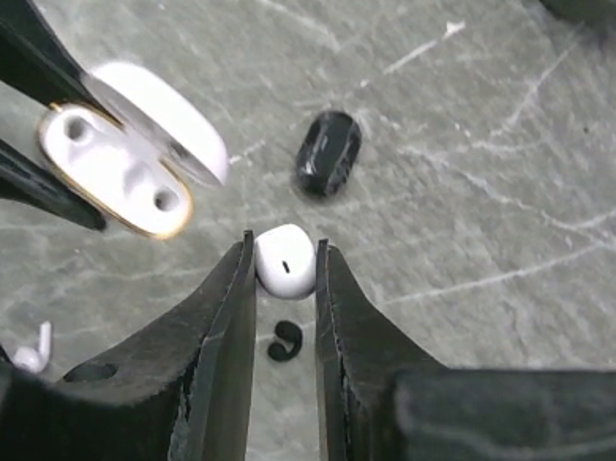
farther target (the spot at (302, 196), the spot at (270, 270)):
The spot at (302, 196)
the spot at (150, 14) distance from viewpoint:
44 centimeters
estimated 3D distance, the spot at (302, 196) to the spot at (311, 404):
14 centimeters
distant one of the spot at (582, 57), the spot at (154, 59):
The spot at (582, 57)
distance from camera to the spot at (311, 404):
42 centimeters
